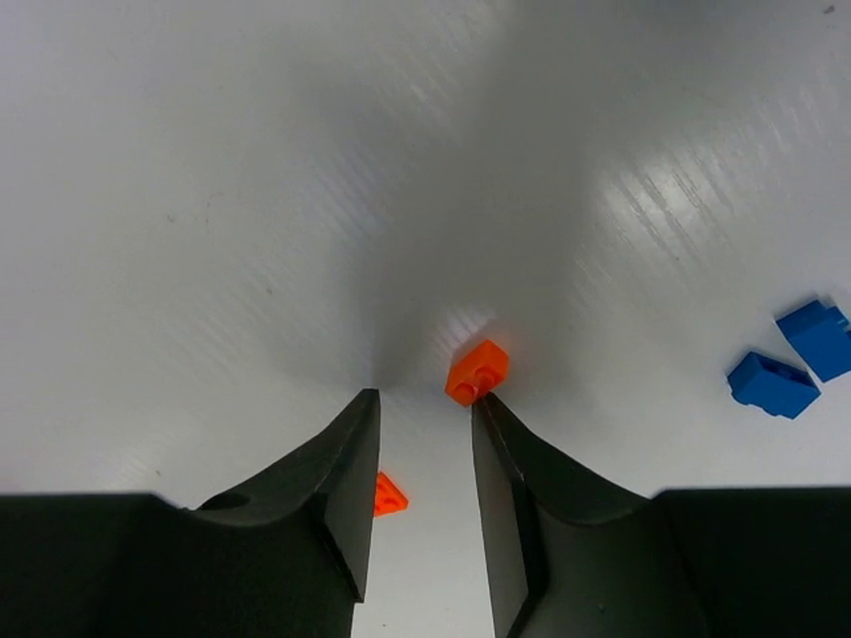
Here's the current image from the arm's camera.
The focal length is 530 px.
The small orange lego at [483, 368] sideways from the fingers: how far in mm? Reply in plain English.
Best guess: 15 mm right.
Distance from the end of the fingers to the blue lego at [766, 384], please. In mm, please. Reply in plain English.
I estimate 85 mm.
